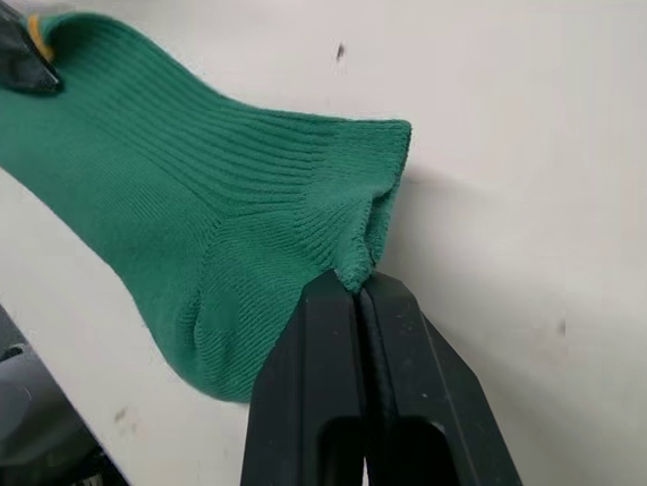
How far away does the spot at pixel (57, 341) sit from the point where this was shot in millimetres? Tell me briefly.
=> Roughly 153 mm from the viewpoint.
what is distance of the spot at pixel (60, 158) to the camera
[millimetres] Tell me briefly.
=> Somewhere near 171 mm.
Where along the depth axis is the spot at pixel (449, 363), counting from the camera in millimetres? Tell me briefly.
=> Looks like 66 mm.
